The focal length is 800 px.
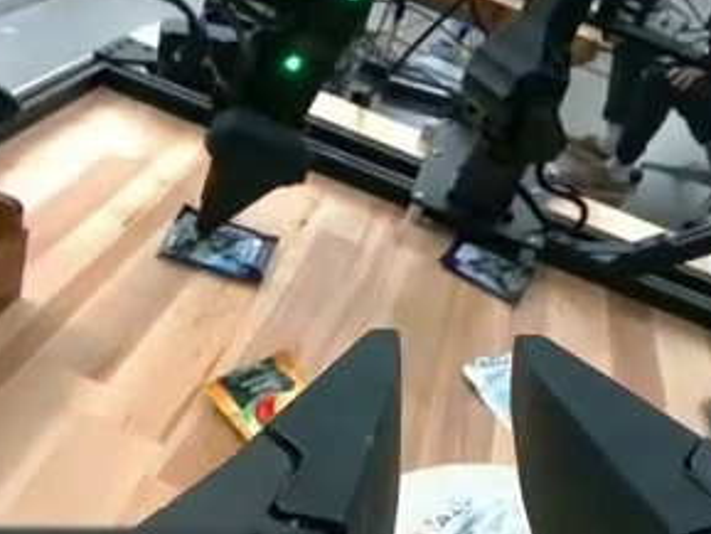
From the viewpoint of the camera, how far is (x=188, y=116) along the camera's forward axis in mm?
730

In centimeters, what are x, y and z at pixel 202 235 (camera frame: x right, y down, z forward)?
(-10.8, -2.3, 57.3)

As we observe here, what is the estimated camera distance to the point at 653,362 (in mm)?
635

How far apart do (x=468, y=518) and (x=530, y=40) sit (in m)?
0.38

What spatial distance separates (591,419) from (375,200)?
2.110ft

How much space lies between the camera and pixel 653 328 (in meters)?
0.68

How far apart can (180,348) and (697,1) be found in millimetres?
1714

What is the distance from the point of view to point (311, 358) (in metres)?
0.52

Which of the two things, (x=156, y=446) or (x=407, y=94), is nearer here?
(x=156, y=446)

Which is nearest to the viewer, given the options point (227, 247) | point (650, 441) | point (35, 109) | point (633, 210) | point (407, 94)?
point (650, 441)

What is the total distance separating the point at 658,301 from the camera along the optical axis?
710mm

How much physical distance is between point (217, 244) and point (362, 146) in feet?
0.75

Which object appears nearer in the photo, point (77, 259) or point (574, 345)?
point (77, 259)

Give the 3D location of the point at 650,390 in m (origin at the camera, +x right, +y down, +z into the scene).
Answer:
(0.226, 0.094, 0.600)

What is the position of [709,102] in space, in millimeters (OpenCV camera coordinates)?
(1297, -604, 2820)

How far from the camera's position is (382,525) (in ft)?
0.27

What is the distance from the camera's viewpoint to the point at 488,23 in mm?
1571

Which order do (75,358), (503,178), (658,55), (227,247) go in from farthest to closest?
(658,55) → (503,178) → (227,247) → (75,358)

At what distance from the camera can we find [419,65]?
2.81 m

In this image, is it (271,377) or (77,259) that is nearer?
(271,377)

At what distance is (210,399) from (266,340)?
6.8 centimetres

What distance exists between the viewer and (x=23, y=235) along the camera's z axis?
0.46 meters
